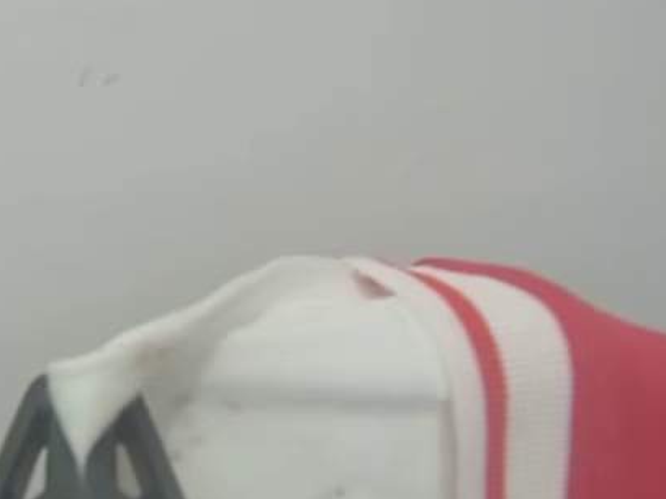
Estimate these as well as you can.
the point at (45, 172) camera range:
412 mm
the point at (9, 329) depth estimate:
444 mm
real distance the point at (7, 388) to the point at (31, 213):
120 mm
the point at (7, 388) camera depth:
461 mm
